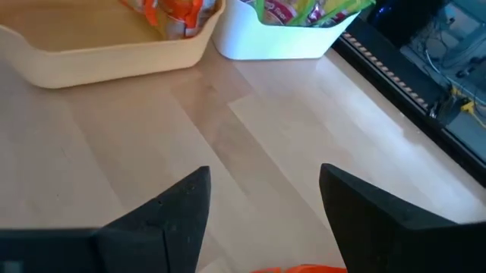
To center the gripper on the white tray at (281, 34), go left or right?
right
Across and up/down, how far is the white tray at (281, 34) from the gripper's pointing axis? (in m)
right 0.037 m; up 0.067 m
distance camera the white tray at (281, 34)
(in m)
around 0.305 m
